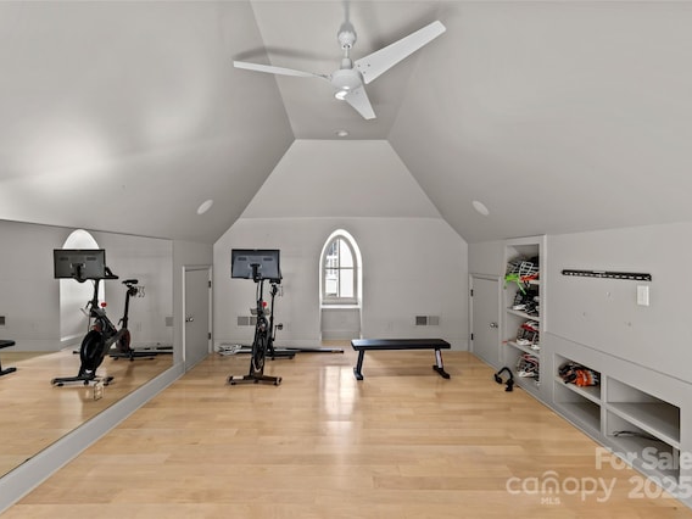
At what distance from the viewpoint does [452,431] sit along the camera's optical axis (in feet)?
11.9

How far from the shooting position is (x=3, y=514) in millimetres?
2412

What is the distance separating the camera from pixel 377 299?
700cm

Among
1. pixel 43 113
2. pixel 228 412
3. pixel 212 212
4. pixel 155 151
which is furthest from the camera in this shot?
pixel 212 212

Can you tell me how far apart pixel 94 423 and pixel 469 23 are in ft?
14.3

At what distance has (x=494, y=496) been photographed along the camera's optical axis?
8.86 ft

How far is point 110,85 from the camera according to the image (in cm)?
224

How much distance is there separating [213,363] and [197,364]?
0.76 feet

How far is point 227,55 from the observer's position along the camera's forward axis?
115 inches

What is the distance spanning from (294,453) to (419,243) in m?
4.61

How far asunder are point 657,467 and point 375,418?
87.1 inches

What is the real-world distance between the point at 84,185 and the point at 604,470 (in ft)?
14.7

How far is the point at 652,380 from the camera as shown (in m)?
2.88

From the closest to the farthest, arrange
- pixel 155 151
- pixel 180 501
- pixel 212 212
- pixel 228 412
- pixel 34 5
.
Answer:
pixel 34 5 → pixel 180 501 → pixel 155 151 → pixel 228 412 → pixel 212 212

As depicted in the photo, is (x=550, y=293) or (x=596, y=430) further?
(x=550, y=293)

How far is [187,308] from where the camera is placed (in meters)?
5.42

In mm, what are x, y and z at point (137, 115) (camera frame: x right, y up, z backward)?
(-1449, 999, -2629)

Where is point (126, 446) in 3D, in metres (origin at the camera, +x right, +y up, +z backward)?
(-1.91, -1.62, -3.29)

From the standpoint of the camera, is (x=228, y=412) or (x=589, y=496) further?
(x=228, y=412)

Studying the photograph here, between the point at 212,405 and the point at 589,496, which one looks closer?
the point at 589,496

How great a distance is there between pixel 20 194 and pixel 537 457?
428cm

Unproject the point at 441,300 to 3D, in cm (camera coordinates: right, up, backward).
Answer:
(170, -73, -701)

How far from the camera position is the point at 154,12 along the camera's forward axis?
2.10 m
